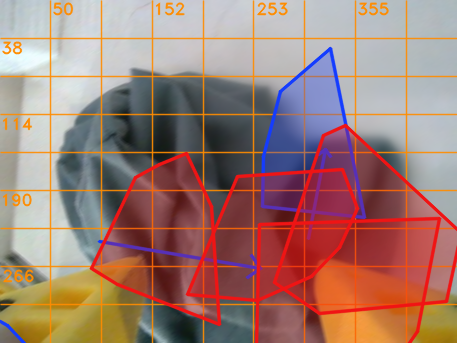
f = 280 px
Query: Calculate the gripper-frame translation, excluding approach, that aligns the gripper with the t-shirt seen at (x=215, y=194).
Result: 0.8 centimeters left; 0.1 centimeters up
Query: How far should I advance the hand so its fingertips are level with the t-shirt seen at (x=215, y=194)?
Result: around 4.9 centimeters
